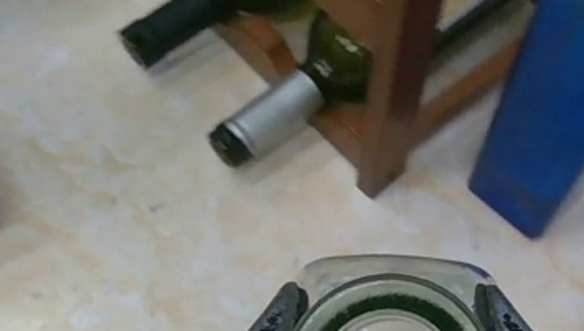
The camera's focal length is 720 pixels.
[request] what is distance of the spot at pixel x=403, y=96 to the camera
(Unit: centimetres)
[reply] 36.9
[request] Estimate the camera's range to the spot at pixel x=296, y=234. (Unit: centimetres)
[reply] 43.7
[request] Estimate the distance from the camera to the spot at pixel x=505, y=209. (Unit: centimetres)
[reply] 43.1
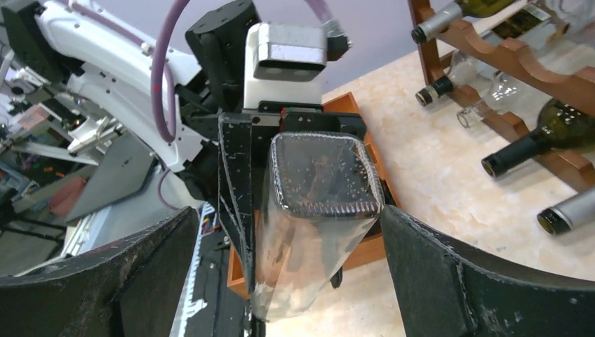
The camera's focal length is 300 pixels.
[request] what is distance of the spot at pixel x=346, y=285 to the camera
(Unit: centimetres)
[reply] 40.0
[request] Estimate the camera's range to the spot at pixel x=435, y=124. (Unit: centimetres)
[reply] 51.8
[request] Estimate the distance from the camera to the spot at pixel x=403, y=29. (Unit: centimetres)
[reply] 70.4
